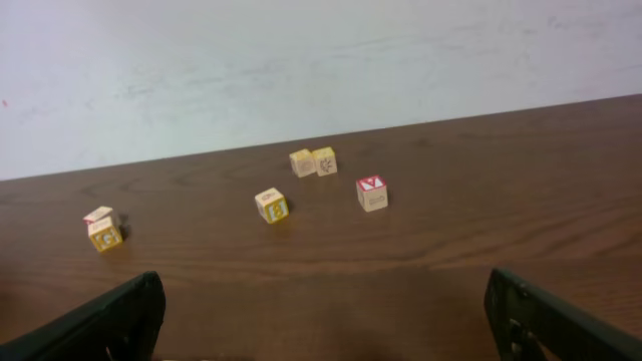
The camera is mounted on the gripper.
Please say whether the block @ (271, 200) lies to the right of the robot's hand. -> No.
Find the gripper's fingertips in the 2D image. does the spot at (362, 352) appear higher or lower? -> Lower.
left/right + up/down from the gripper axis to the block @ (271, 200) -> Left by 6.0 centimetres, down by 11.9 centimetres.
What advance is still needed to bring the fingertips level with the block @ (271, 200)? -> 28.3 centimetres.
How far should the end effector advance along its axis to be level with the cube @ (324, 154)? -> 37.2 centimetres.
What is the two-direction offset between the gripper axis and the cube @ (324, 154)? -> Right by 0.7 centimetres, down by 9.3 centimetres.
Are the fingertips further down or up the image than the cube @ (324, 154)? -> Down.
